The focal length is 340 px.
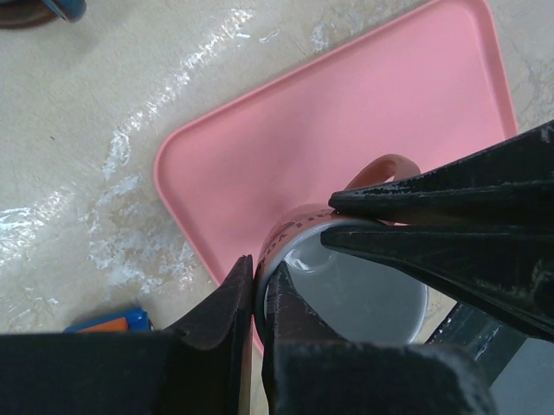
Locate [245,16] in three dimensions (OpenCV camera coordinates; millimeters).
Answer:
(-26, -133, 230)

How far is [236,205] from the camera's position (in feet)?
0.82

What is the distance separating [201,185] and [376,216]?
0.488 ft

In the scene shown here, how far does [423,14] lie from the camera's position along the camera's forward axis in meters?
0.27

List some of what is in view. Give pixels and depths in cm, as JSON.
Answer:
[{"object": "tray", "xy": [346, 112], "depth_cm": 26.6}]

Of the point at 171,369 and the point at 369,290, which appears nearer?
the point at 171,369

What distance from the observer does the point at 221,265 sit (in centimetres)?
25.4

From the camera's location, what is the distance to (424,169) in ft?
0.99

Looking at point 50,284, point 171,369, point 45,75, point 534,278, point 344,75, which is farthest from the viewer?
point 344,75

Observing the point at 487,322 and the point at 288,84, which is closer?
the point at 288,84

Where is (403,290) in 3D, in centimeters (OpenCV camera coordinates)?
(5.0, 3.3, 13.9)

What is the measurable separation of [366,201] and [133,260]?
18.1 centimetres

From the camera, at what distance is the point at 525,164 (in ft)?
0.26

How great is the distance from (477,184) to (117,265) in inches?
8.81

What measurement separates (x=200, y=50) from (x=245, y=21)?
0.04m

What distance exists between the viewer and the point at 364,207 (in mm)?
120

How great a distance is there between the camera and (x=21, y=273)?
0.698ft

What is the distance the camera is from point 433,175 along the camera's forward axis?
9.9 cm
